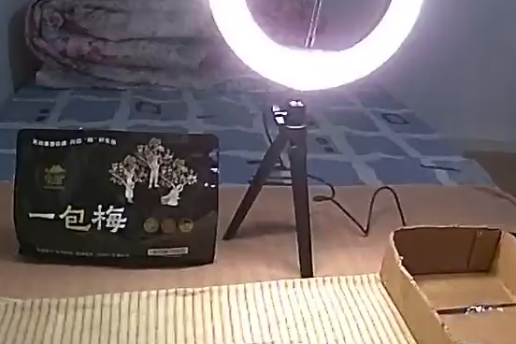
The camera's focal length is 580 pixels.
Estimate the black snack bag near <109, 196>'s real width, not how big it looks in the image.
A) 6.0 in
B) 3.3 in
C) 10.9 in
A) 6.0 in
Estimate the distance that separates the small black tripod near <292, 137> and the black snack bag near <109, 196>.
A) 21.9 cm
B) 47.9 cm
A) 21.9 cm
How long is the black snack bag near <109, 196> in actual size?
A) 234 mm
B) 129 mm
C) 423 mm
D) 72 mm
A) 234 mm
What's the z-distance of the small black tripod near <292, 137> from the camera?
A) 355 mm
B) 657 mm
B) 657 mm
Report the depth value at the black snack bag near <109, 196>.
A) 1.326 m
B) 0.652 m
B) 0.652 m
